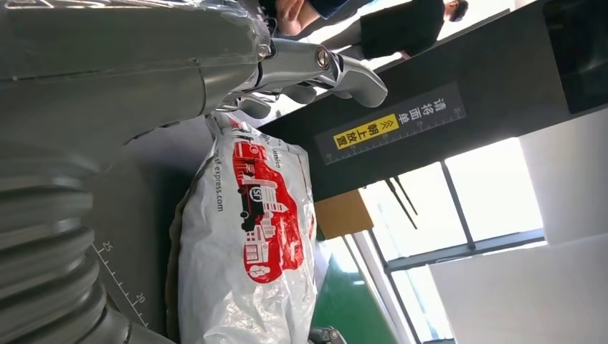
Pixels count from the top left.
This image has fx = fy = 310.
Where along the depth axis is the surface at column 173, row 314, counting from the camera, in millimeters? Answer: ~244 millimetres
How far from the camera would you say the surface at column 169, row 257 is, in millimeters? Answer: ~266 millimetres
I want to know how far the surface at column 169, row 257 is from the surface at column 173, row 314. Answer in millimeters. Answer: ~47 millimetres
